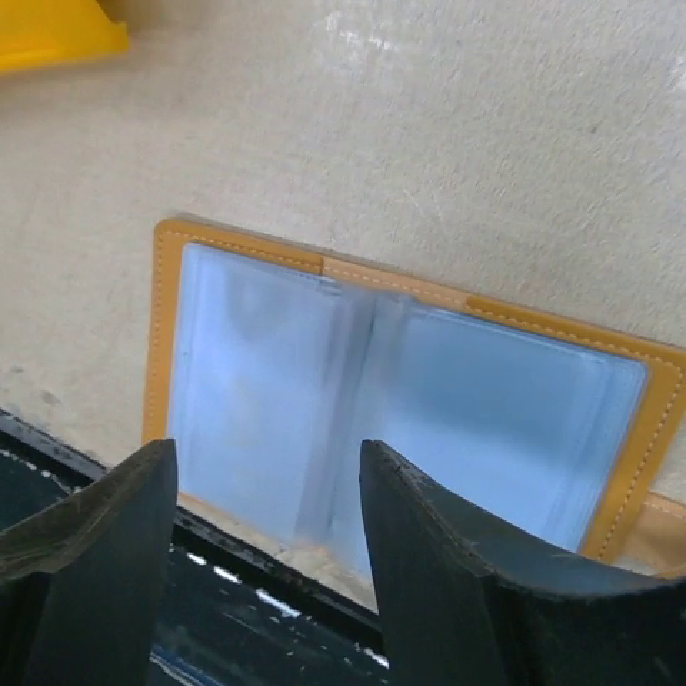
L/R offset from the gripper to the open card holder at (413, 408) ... Right: 44 mm.
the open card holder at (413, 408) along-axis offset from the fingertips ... 31 mm.
